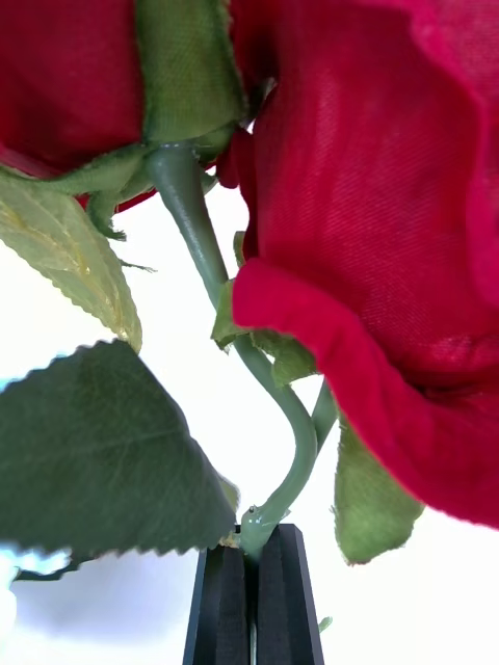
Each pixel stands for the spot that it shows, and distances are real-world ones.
[INFO] range the spot at 187,569 to the spot at 426,581: 4.7 inches
[INFO] distance from camera to the spot at 186,309: 7.7 inches
[INFO] line length the spot at 473,556 to the spot at 462,627: 1.5 inches
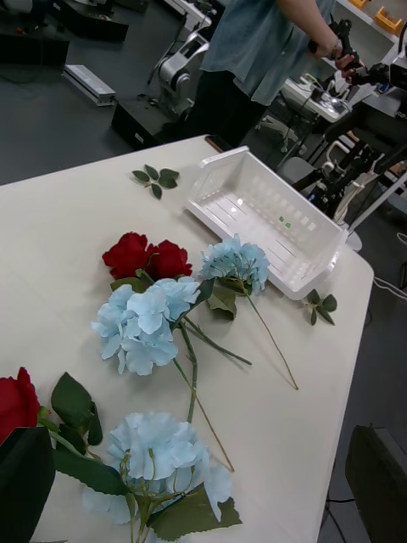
[INFO] range the spot at 268,323 to the spot at 127,191: 16.4 inches
[INFO] distance from camera to the spot at 235,394: 20.9 inches
[INFO] line length the spot at 225,338 to the spot at 280,14: 45.2 inches
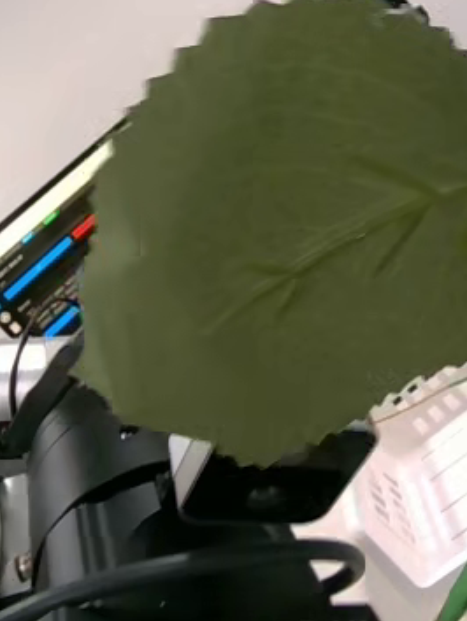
[INFO] range the spot at 27,285 to the spot at 48,541: 78.8 inches
[INFO] distance from camera to the spot at 27,285: 83.6 inches
[INFO] line length the spot at 429,392 to the spot at 265,607: 29.8 inches
